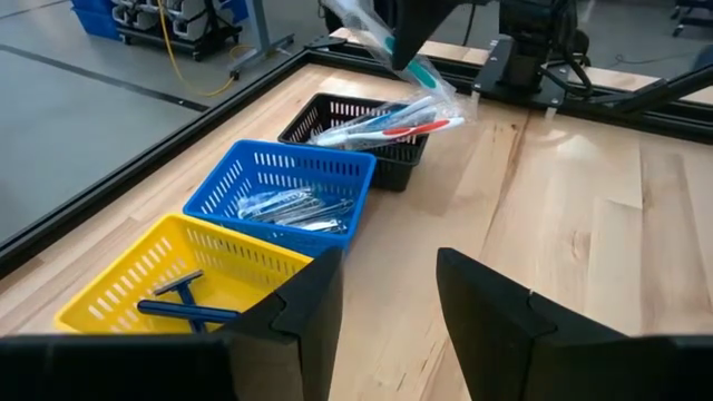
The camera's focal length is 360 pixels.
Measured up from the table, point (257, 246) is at 6 cm.
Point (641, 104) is 3 cm above the table.
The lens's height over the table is 28 cm.
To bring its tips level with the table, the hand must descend 19 cm.
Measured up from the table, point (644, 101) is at 4 cm.
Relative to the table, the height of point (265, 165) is 3 cm.
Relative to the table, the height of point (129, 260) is 5 cm.
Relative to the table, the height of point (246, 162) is 4 cm.
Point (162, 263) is 3 cm above the table.
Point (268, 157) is 4 cm above the table.
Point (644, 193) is 0 cm above the table.
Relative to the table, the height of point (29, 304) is 0 cm.
